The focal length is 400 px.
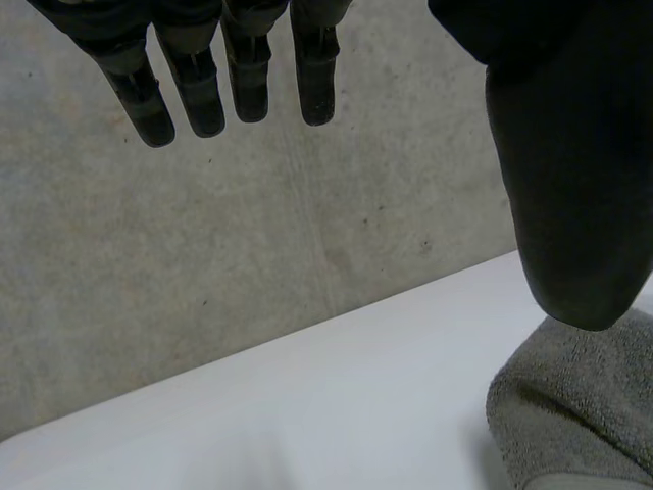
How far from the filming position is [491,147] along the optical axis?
0.796 meters

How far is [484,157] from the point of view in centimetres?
79.4

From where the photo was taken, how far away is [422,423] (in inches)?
16.51

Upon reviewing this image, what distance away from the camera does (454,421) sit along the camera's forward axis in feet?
1.359

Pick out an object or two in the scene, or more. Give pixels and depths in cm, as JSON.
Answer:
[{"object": "towel", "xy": [582, 408], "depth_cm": 24.7}]

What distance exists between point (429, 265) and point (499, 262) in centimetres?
14.4

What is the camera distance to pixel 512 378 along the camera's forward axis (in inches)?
11.39

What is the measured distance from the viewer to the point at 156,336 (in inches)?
25.01

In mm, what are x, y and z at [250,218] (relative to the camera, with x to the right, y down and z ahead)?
(-127, -49, 661)

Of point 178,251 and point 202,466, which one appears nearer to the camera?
point 202,466

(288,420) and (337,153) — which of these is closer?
(288,420)

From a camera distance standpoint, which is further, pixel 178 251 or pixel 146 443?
pixel 178 251

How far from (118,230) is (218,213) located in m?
0.149

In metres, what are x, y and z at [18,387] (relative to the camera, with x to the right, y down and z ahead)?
(-0.453, 0.204, 0.583)

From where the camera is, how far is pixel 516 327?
56.0 centimetres

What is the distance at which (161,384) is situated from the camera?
0.630 meters

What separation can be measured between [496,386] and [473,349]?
240 mm

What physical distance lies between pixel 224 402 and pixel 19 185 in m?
0.415
